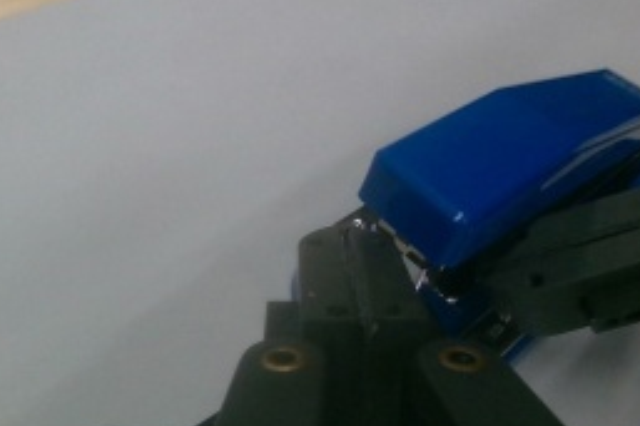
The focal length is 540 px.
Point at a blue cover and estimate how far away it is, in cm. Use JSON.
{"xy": [484, 168], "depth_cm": 10.4}
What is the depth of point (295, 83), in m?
0.208
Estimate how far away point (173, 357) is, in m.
0.137
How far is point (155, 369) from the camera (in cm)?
13.5
